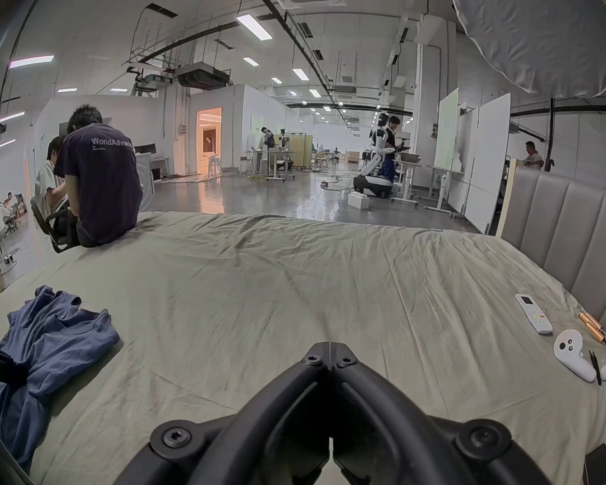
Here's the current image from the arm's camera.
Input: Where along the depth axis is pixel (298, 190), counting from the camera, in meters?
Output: 4.39 m
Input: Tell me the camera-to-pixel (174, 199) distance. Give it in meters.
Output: 4.01 m
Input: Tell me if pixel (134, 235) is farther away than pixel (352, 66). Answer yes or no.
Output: no
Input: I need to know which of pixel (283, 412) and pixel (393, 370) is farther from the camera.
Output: pixel (393, 370)
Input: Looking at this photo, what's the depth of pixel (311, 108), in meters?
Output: 6.43 m
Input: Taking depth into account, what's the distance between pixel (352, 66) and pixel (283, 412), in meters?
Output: 8.32 m
